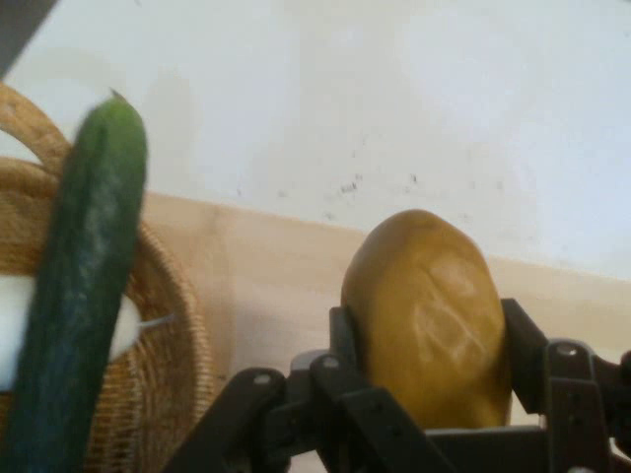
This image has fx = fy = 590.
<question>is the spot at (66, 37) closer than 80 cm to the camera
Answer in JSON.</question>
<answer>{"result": true}</answer>
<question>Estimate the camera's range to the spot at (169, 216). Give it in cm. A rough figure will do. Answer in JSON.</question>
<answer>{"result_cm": 39}</answer>
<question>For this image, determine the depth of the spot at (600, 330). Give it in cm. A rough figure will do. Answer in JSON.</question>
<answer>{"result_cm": 41}</answer>
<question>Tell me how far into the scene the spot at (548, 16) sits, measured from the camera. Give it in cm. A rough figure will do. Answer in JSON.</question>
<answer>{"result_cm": 52}</answer>
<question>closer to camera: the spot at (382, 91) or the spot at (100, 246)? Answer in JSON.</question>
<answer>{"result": "spot at (100, 246)"}</answer>
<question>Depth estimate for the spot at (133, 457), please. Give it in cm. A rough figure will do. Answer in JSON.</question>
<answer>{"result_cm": 31}</answer>
